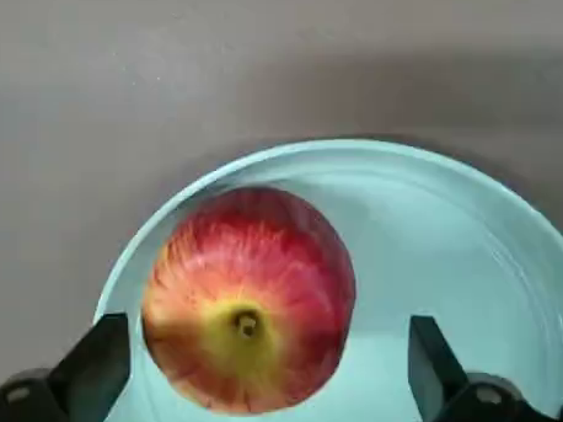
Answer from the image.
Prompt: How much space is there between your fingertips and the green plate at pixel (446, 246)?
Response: Roughly 7.4 centimetres.

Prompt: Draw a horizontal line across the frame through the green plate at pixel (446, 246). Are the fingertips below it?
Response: Yes.

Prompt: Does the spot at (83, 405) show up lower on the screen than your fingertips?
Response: Yes.

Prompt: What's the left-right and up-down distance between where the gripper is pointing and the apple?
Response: 0.5 centimetres to the left and 1.5 centimetres up, roughly.

